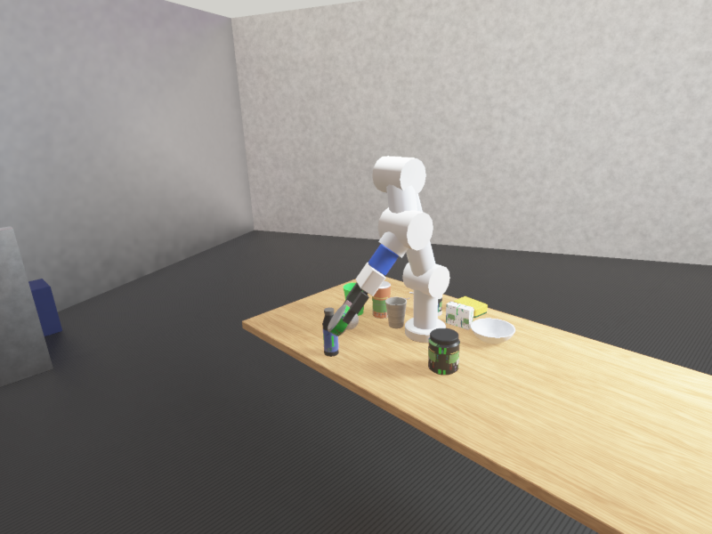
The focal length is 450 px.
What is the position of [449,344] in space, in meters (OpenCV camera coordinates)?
(0.253, 0.210, 1.217)

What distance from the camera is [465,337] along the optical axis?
1451 millimetres

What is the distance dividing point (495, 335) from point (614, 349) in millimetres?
342

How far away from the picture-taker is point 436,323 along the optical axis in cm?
145.5

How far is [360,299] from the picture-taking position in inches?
45.39

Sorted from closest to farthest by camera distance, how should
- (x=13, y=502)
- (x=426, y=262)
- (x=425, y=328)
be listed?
1. (x=426, y=262)
2. (x=425, y=328)
3. (x=13, y=502)

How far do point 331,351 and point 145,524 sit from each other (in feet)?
3.485

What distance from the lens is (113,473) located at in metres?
1.944

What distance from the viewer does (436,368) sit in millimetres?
1246

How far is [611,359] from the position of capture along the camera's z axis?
1.301 m

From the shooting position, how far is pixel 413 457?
77.56 inches

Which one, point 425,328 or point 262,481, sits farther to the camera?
point 262,481

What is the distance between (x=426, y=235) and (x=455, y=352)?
331mm

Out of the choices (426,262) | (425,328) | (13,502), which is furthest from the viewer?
(13,502)

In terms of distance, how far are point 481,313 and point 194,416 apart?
1.563 m

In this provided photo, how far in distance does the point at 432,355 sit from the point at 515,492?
36.67 inches

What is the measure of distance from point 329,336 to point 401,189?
19.07 inches

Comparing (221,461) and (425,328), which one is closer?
(425,328)

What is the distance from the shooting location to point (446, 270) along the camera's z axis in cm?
138.9

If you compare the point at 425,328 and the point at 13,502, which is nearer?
the point at 425,328

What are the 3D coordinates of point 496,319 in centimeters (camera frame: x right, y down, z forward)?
(45.8, 17.3, 147.5)

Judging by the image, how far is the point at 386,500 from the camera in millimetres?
1759

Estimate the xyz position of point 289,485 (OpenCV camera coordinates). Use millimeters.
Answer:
(-271, 894, 1847)
